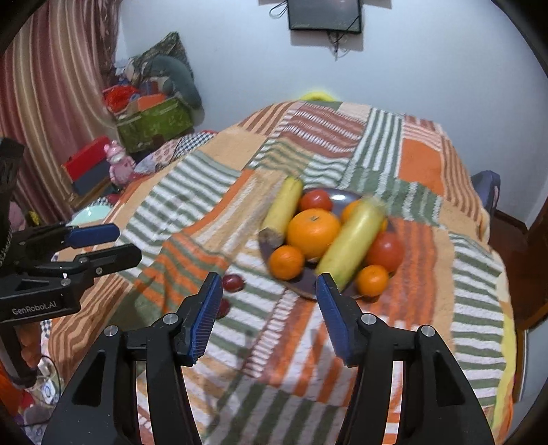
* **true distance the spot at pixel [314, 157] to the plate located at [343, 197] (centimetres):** 14.2
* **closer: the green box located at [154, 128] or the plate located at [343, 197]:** plate
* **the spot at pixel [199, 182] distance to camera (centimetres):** 37.8
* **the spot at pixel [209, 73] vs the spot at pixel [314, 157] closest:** spot at pixel [314, 157]
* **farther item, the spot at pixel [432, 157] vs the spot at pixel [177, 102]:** spot at pixel [177, 102]
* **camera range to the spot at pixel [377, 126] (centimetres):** 45.1
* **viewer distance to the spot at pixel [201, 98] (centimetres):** 131.3
